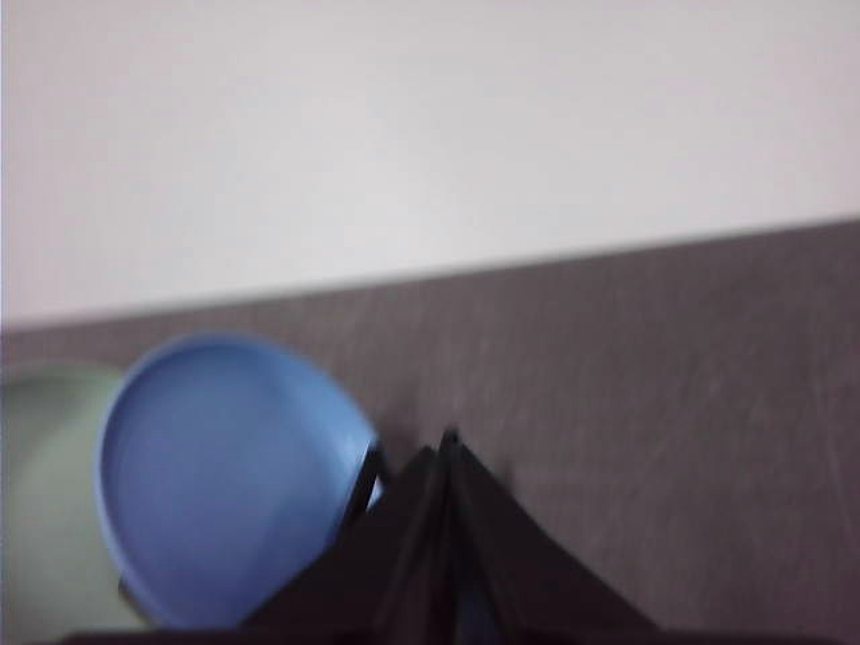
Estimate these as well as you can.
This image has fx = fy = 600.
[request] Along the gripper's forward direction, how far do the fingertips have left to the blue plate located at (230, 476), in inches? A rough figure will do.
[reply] 8
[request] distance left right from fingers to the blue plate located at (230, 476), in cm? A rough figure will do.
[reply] left by 12
